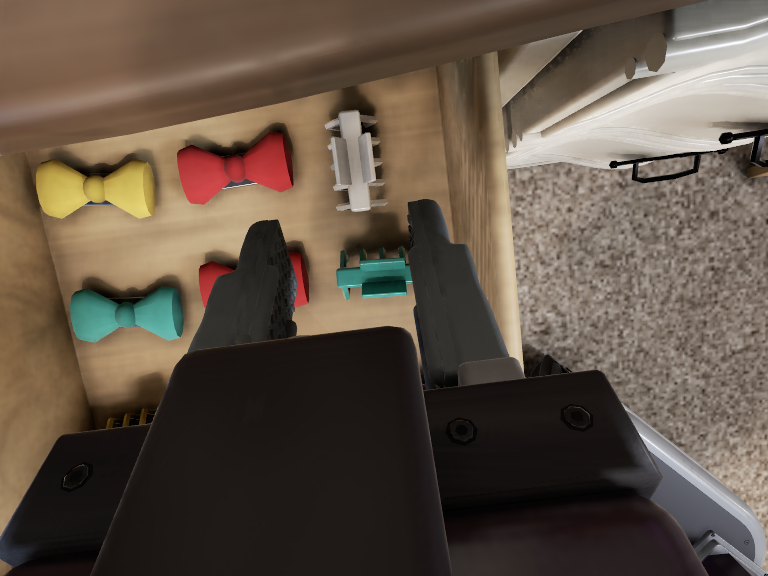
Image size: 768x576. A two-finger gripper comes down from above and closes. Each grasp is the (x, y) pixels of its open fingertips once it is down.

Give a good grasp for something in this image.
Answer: [[320, 169], [401, 159]]

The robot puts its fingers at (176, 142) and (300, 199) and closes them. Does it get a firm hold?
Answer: Yes

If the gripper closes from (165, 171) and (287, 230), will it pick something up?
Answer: No

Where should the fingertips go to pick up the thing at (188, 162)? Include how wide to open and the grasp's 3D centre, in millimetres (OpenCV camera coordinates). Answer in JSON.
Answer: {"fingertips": [[233, 134], [248, 205]], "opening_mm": 43, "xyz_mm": [-88, -73, 271]}

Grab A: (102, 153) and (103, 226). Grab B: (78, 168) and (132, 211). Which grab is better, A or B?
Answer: A

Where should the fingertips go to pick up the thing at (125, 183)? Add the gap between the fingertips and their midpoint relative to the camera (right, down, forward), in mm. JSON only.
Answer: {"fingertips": [[101, 156], [108, 223]], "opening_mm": 41, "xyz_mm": [-174, -61, 274]}

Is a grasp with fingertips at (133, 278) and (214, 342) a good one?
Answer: No

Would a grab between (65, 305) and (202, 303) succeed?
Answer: No

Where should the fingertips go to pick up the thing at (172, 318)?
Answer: [[130, 278], [137, 342]]

